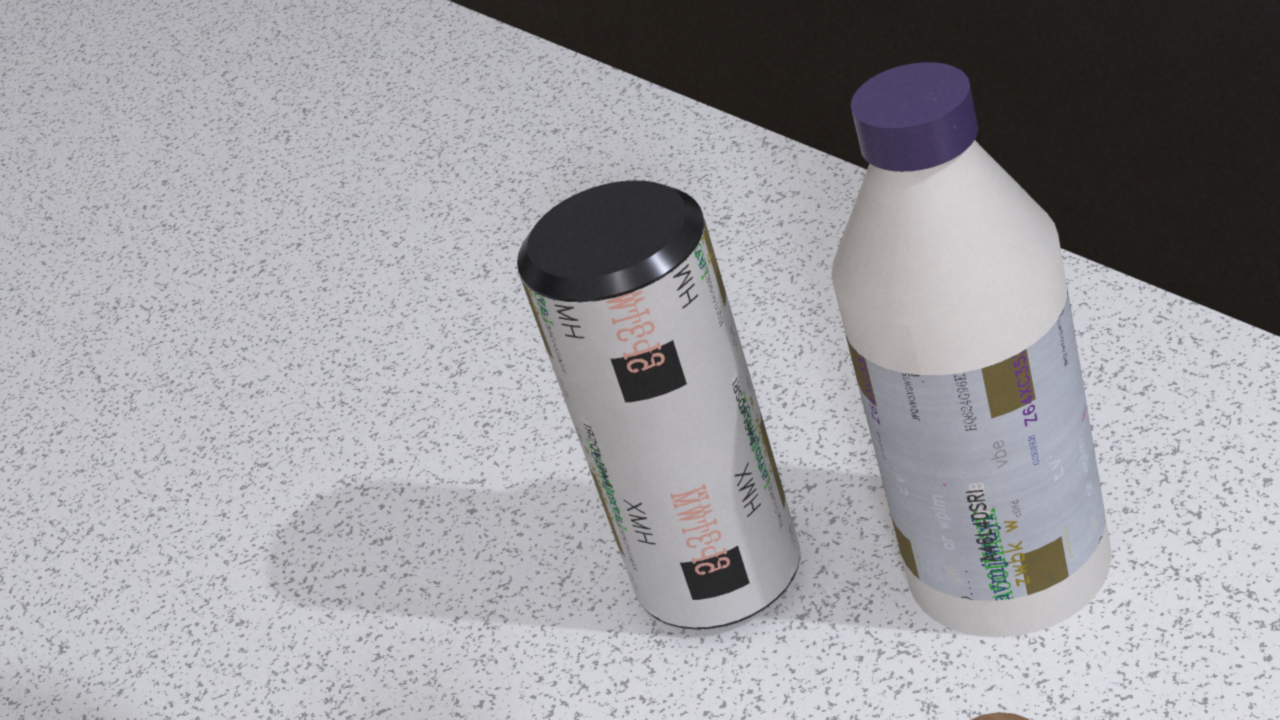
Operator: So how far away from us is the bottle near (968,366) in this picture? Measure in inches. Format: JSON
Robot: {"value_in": 20.9}
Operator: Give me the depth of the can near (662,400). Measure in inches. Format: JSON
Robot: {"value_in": 22.3}
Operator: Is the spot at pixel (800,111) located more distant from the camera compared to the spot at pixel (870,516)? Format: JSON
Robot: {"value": true}
